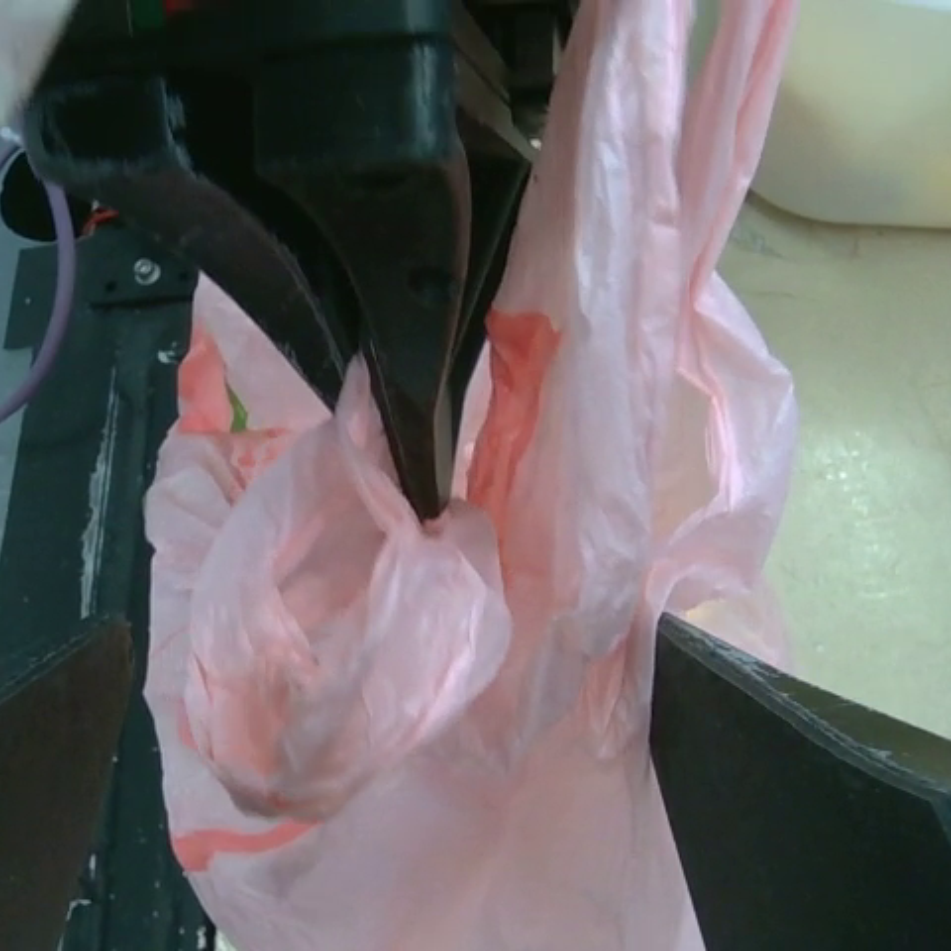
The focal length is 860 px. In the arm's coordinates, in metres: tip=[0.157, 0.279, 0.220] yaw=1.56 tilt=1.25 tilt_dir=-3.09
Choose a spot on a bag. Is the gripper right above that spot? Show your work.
Bag: at (399, 684)
Spot straight below the gripper: (476, 773)
Error right in the picture ≈ 0.009 m (measured parallel to the ground, though from here the point appears left of the landing spot)
Error up in the picture ≈ -0.015 m (measured parallel to the ground, though from here the point appears above the landing spot)
Picture right, in the arm's axes = (cos(yaw), sin(yaw)) = (cos(1.56), sin(1.56)) = (0.011, 1.000)
Picture up, in the arm's axes = (-sin(yaw), cos(yaw)) = (-1.000, 0.011)
Move = error right × picture right + error up × picture up = 0.009 × (0.011, 1.000) + (-0.015) × (-1.000, 0.011) = (0.015, 0.009) m
New position = tip + move = (0.157, 0.279) + (0.015, 0.009) = (0.172, 0.288) m
Distance to move = √(0.015² + 0.009²) = 0.017 m
Lined up (within 0.02 m)? 0.017 < 0.02, so yes
